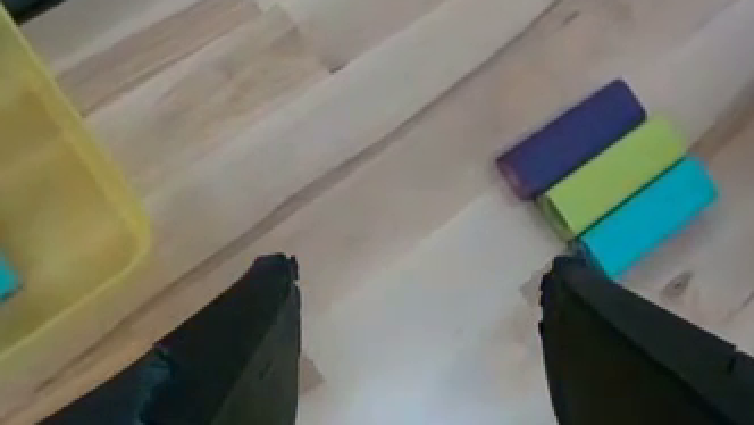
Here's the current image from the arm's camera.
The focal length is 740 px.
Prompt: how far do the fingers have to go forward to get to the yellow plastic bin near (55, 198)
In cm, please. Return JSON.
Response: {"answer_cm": 19.4}

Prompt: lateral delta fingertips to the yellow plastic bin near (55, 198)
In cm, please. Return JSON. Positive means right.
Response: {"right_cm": -14.0}

